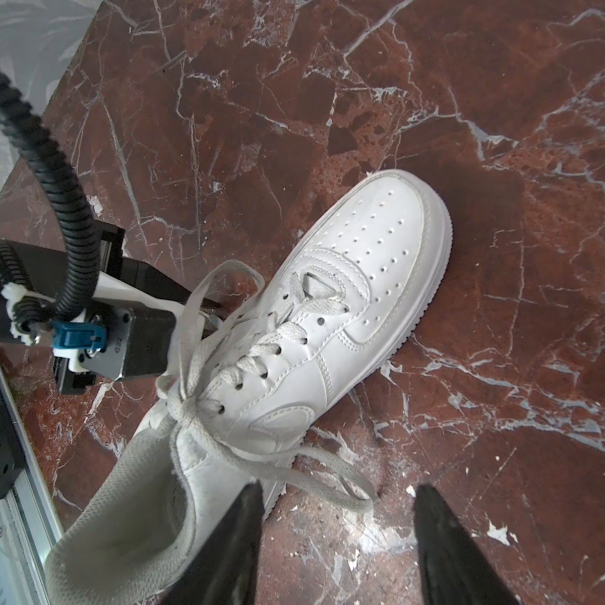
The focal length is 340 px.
Give the distance from the end effector fingertips to the white sneaker. -> About 9.1 cm straight-line.
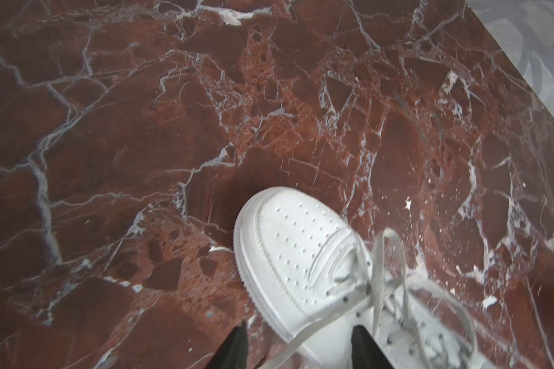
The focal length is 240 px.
Give the distance from the end effector fingertips to the white sneaker. -> About 8.3 cm straight-line.
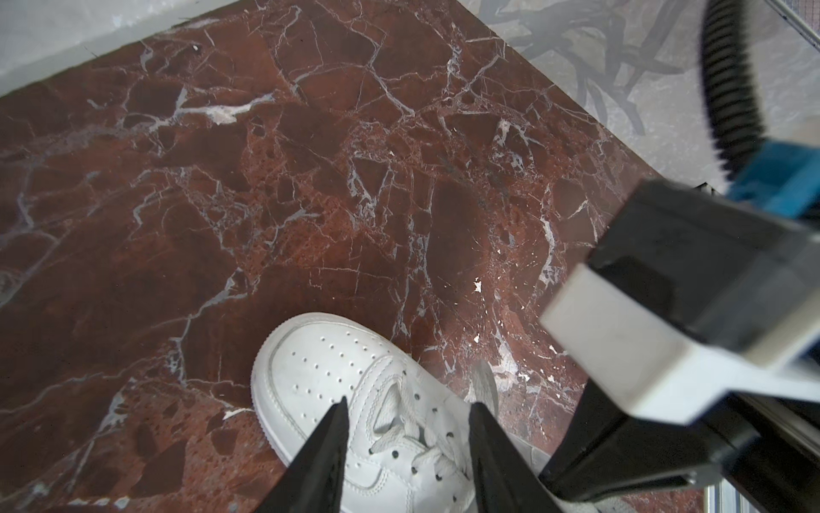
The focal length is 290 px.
Give the distance from the end effector fingertips to the white sneaker. -> About 9.6 cm straight-line.
